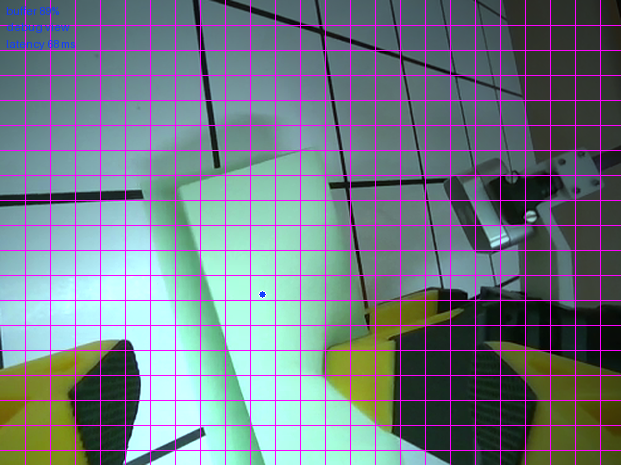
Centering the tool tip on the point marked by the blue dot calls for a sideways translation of 1.7 cm left.
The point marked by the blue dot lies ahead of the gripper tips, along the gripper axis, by 10.3 cm.
